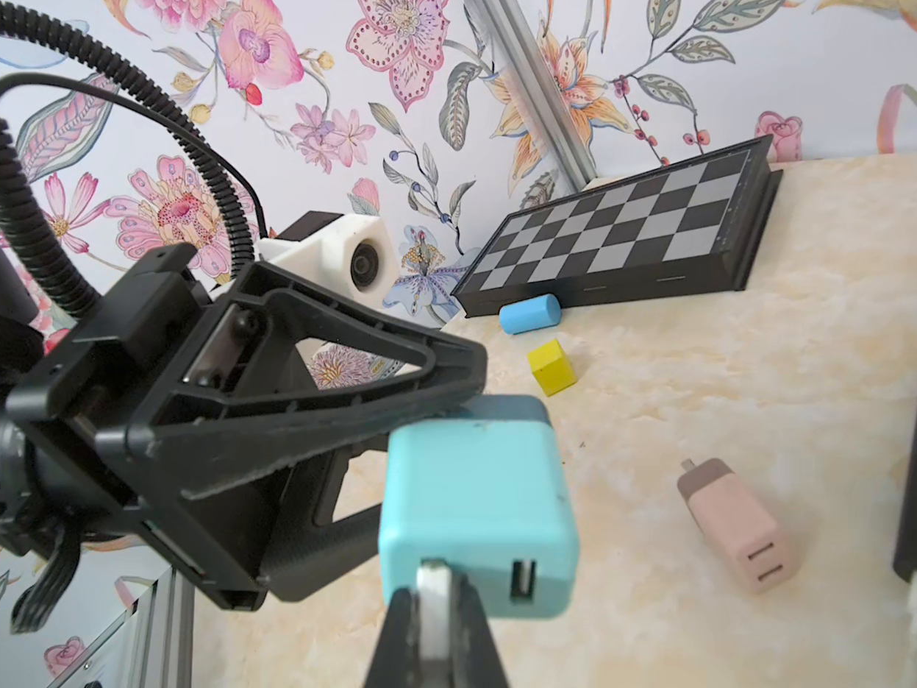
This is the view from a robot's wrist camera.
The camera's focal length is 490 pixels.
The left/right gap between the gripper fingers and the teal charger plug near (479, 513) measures 0.8 centimetres right.
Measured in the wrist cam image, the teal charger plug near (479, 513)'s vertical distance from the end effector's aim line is 2.0 centimetres up.
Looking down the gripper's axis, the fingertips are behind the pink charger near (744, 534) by 10.4 centimetres.
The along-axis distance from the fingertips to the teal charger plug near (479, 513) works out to 0.6 centimetres.
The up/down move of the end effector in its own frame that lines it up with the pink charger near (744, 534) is 8.7 centimetres down.
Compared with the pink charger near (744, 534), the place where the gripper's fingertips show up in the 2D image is lower.
